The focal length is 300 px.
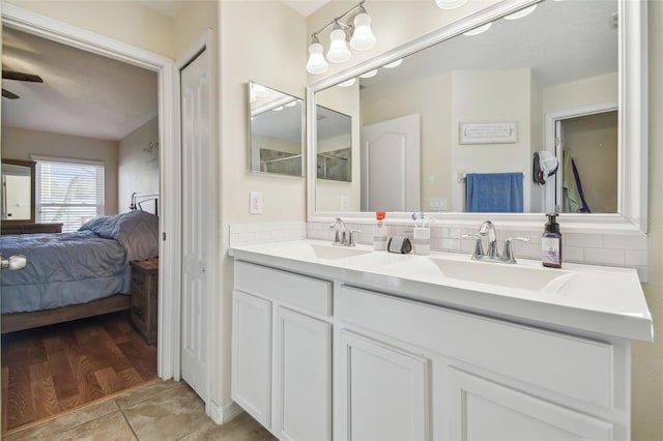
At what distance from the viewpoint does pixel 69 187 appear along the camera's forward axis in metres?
5.23

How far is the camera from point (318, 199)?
1865 mm

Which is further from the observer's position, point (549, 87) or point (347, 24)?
point (347, 24)

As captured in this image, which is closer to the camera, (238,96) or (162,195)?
(238,96)

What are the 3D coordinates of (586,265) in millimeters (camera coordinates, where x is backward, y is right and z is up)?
(-970, 821, -145)

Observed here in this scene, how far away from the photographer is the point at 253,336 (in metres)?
1.36

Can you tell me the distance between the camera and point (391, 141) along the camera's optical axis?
158cm

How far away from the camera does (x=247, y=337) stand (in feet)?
4.59

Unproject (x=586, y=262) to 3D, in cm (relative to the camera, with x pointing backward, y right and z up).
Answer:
(-97, 82, -14)

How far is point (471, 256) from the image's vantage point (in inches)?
46.5

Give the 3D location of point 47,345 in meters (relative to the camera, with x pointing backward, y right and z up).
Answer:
(-2.39, -2.26, -0.99)

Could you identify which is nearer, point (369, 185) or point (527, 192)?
point (527, 192)

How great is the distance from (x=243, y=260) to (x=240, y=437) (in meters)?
0.84

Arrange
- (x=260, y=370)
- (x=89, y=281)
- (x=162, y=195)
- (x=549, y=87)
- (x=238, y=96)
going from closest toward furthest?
(x=549, y=87)
(x=260, y=370)
(x=238, y=96)
(x=162, y=195)
(x=89, y=281)

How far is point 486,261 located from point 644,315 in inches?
21.8

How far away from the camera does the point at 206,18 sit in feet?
5.18

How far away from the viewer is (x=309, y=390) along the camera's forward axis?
1.11 meters

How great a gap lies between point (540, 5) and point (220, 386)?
6.99 feet

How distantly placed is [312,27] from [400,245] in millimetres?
1459

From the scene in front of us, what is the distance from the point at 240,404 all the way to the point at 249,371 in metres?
0.19

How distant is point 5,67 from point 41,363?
264 cm

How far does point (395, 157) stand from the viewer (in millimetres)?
1576

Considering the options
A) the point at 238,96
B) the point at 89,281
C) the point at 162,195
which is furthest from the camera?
the point at 89,281
